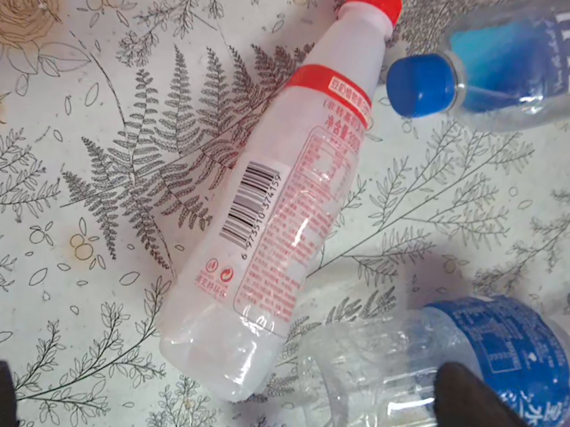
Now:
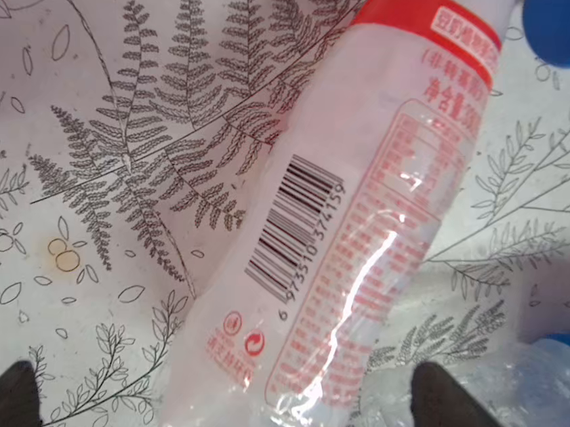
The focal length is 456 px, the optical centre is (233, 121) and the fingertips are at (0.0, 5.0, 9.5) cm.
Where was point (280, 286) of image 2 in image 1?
[241, 238]
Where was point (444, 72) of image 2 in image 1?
[336, 112]
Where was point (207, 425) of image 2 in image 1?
[193, 339]
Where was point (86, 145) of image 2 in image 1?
[104, 165]
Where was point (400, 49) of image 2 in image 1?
[311, 99]
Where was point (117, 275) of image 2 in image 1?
[120, 263]
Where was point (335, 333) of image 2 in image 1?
[277, 268]
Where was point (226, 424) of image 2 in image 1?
[207, 334]
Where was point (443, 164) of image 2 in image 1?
[338, 165]
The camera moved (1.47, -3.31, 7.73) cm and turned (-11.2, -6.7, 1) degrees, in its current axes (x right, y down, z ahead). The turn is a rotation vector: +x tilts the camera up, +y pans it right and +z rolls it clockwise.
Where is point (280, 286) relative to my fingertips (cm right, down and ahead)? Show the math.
In image 1: (241, 238)
Lens distortion: small
With the camera's turn undone = (241, 238) rotated by (11.2, 6.7, -1) degrees = (295, 146)
Parallax in y = 146 - 286 = -140 px
Pixels from centre = 146 - 121 = 25 px
Depth = (focal length * move down - pixels from centre * move ahead) / parallax = (456 * (-3.31) - 25 * 7.73) / (-140) = (-1509.36 - 193.25) / (-140) = -1702.61 / (-140) = 12.2 cm
Right of the camera ~ 1.3 cm
Down from the camera ~ 4.1 cm
Offset = (right, down, depth) - fingertips = (1.3, 4.1, 12.2) - (0.0, 5.0, 9.5) = (1.3, -0.9, 2.7) cm
Between the fingers? no
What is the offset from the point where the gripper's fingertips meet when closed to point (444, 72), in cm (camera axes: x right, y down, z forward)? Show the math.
In image 1: (336, 112)
Lens distortion: small
With the camera's turn undone = (336, 112) rotated by (11.2, 6.7, -1) degrees = (396, 17)
Parallax in y = 17 - 72 = -55 px
Pixels from centre = 17 - 121 = -104 px
Depth = (focal length * move down - pixels from centre * move ahead) / parallax = (456 * (-3.31) - (-104) * 7.73) / (-55) = (-1509.36 - (-803.92)) / (-55) = -705.44 / (-55) = 12.8 cm
Right of the camera = (x - centre x) * depth / focal length = (444 - 233) * 12.8 / 456 = 5.9 cm
Down from the camera = (y - centre y) * depth / focal length = (72 - 121) * 12.8 / 456 = -1.4 cm
Offset = (right, down, depth) - fingertips = (5.9, -1.4, 12.8) - (0.0, 5.0, 9.5) = (5.9, -6.4, 3.3) cm
Between the fingers? no
